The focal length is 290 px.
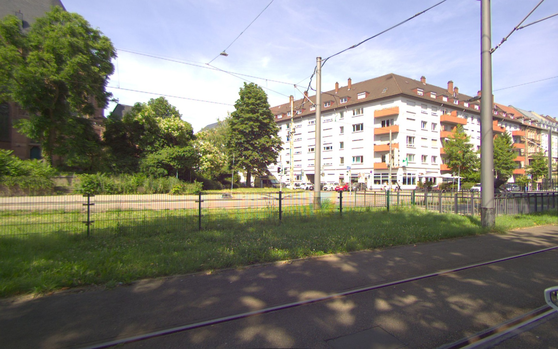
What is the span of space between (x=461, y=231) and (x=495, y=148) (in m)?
45.8

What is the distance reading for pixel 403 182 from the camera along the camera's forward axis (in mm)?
47756

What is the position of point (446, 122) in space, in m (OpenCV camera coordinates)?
(31.32, -9.96, 54.19)

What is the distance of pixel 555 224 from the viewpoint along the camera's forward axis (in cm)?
965

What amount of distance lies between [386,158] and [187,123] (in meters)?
25.1

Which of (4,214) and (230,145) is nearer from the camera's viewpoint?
(4,214)

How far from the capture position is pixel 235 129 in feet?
156

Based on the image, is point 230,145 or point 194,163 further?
point 230,145

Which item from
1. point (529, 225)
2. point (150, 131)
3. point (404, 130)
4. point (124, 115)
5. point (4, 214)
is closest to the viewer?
point (529, 225)

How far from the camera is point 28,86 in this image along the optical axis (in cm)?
2475

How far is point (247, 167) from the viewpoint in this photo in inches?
1691

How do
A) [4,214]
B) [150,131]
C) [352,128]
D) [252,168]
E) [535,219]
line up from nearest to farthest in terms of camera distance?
[535,219], [4,214], [150,131], [252,168], [352,128]

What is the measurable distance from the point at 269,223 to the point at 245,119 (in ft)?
120

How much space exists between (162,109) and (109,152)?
122ft

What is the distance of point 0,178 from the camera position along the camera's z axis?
21.9 m

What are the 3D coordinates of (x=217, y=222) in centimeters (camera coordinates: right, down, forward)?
(-183, 128, 828)

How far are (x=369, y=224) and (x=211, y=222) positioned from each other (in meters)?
4.83

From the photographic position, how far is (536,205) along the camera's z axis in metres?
13.1

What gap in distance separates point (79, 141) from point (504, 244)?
34.0 m

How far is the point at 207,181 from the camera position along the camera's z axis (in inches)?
1460

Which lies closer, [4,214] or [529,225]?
[529,225]

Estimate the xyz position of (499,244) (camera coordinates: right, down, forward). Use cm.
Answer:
(505, 151, 663)

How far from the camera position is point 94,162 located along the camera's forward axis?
99.8ft
